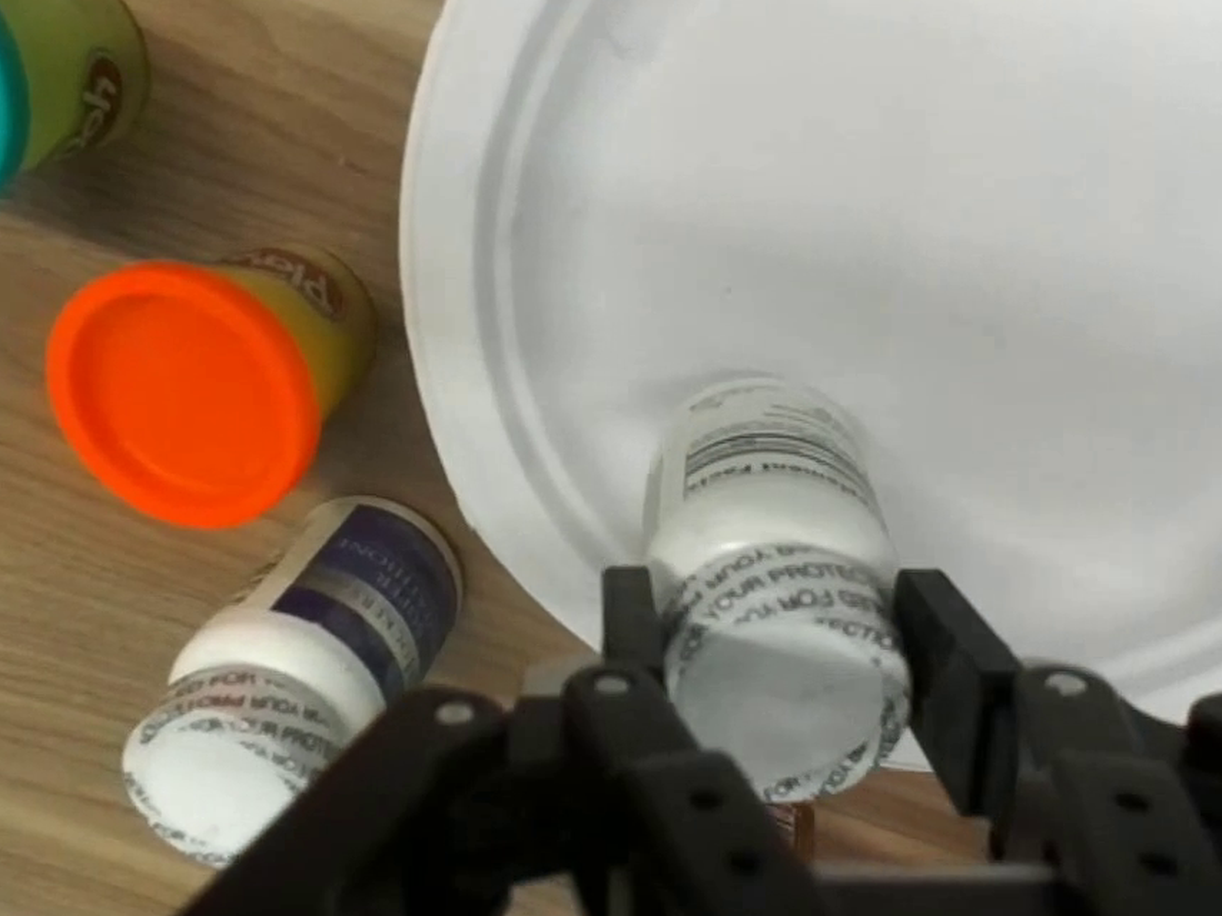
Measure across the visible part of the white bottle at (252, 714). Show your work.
Real span ≈ 8.8 cm
Edge pixels: (151, 820), (433, 528)
Span in pixels = √((433 - 151)² + (820 - 528)²) = 406 px
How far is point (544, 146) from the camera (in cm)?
20.4
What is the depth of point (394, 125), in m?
0.217
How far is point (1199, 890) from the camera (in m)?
0.085
